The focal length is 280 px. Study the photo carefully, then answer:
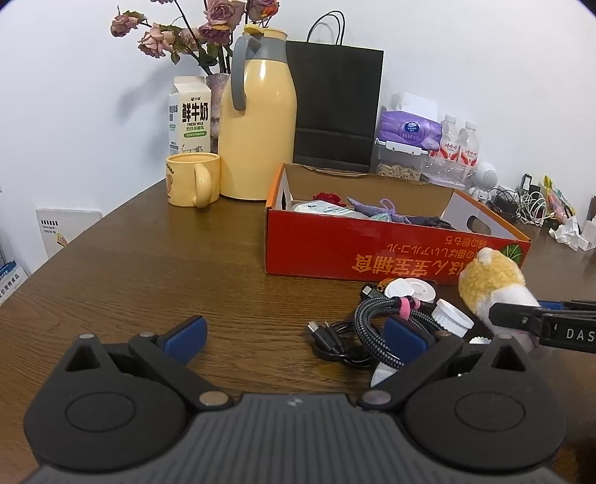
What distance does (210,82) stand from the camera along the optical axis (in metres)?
0.49

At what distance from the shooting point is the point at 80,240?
30.3 cm

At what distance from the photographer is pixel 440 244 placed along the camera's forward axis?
0.837 feet

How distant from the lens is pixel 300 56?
0.48m

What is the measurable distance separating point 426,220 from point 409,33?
21.16 inches

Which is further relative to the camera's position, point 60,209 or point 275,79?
point 60,209

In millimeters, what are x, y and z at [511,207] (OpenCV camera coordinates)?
(610, -116, 608)

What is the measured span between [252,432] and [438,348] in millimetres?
69

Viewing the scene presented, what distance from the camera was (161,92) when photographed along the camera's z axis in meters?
0.60

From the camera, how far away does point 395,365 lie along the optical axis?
0.513 ft

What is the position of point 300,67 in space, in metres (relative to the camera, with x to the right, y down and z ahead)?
(0.008, -0.378, 0.493)

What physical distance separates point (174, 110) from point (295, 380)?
53.3 centimetres

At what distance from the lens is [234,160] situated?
44.0 centimetres

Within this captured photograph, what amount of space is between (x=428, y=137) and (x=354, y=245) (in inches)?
15.65

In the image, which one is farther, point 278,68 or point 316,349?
point 278,68

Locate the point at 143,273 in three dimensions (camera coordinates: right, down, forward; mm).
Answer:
(-159, 25, 260)

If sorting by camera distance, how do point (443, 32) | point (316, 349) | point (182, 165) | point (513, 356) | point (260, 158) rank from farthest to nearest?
point (443, 32) > point (260, 158) > point (182, 165) > point (316, 349) > point (513, 356)

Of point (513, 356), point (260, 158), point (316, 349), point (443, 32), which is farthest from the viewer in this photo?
point (443, 32)

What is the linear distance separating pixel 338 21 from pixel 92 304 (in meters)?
0.71

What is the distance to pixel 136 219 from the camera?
14.73 inches

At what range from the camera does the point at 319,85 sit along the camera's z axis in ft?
1.66

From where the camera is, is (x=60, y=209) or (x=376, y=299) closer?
(x=376, y=299)

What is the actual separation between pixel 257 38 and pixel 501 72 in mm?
688
